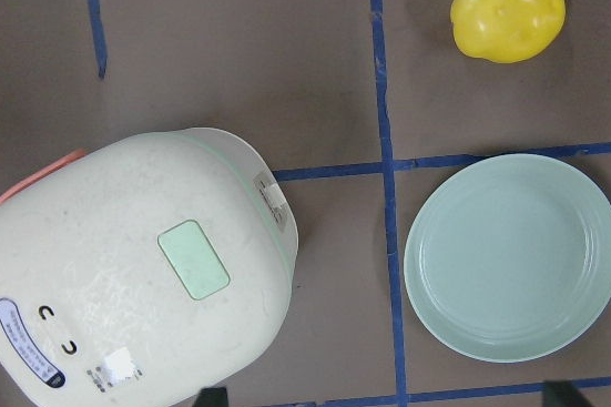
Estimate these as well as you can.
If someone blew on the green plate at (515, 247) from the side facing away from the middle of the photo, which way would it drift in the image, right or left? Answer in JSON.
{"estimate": "left"}

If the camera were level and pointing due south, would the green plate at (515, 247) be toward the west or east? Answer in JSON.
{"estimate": "west"}

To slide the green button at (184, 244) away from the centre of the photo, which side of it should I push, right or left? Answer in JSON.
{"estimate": "right"}

